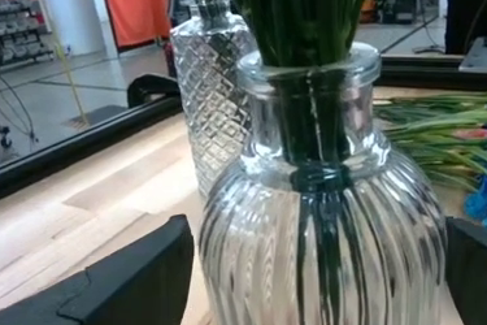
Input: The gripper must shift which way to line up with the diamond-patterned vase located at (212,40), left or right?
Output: Pretty sure it's left.
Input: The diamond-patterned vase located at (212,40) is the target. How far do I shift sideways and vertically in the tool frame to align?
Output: The gripper should go 49 mm to the left and 38 mm up.
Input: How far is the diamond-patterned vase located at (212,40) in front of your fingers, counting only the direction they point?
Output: Approx. 152 mm.
